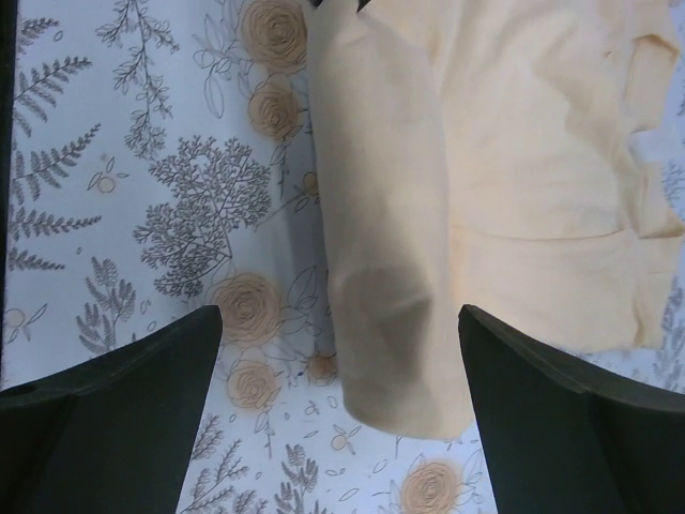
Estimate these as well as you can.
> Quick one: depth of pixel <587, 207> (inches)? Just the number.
11.7
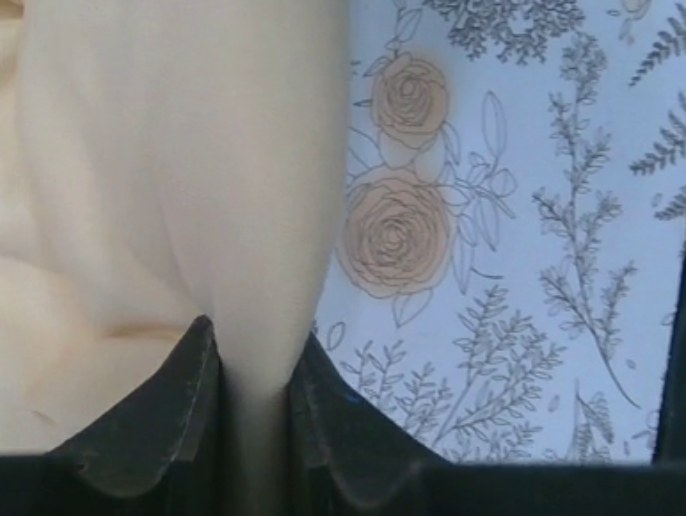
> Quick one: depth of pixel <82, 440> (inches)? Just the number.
3.2
